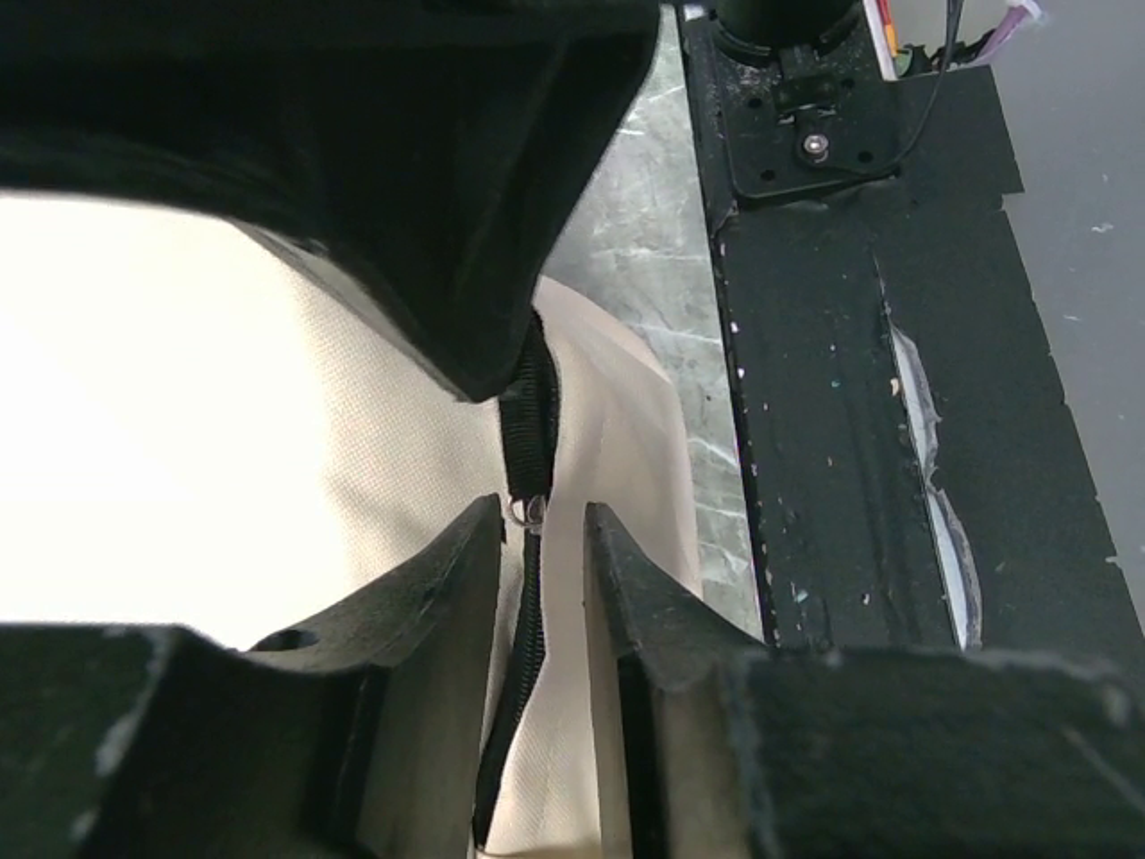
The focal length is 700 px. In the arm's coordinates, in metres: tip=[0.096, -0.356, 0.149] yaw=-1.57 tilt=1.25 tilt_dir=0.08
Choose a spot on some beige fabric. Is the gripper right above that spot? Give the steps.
Beige fabric: pixel (224, 455)
Going straight down, the gripper lands at: (542, 517)
Gap right in the picture: about -0.074 m
Gap up in the picture: about 0.016 m
Picture right, in the arm's axes = (cos(yaw), sin(yaw)) = (cos(-1.57), sin(-1.57)) = (0.001, -1.000)
Picture up, in the arm's axes = (-sin(yaw), cos(yaw)) = (1.000, 0.001)
Move = gap right * picture right + gap up * picture up = -0.074 * (0.001, -1.000) + 0.016 * (1.000, 0.001) = (0.016, 0.074) m
Target = tip + move = (0.096, -0.356) + (0.016, 0.074) = (0.112, -0.282) m
Length of the move = sqrt(0.016^2 + 0.074^2) = 0.076 m
Lined up (within 0.02 m)? 0.076 >= 0.02, so no
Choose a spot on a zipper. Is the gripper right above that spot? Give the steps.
Zipper: pixel (530, 401)
Going straight down, the gripper lands at: (542, 517)
Gap right in the picture: about -0.003 m
Gap up in the picture: about 0.027 m
Picture right, in the arm's axes = (cos(yaw), sin(yaw)) = (cos(-1.57), sin(-1.57)) = (0.001, -1.000)
Picture up, in the arm's axes = (-sin(yaw), cos(yaw)) = (1.000, 0.001)
Move = gap right * picture right + gap up * picture up = -0.003 * (0.001, -1.000) + 0.027 * (1.000, 0.001) = (0.027, 0.003) m
Target = tip + move = (0.096, -0.356) + (0.027, 0.003) = (0.123, -0.353) m
Length of the move = sqrt(0.027^2 + 0.003^2) = 0.027 m
Lined up (within 0.02 m)? 0.027 >= 0.02, so no
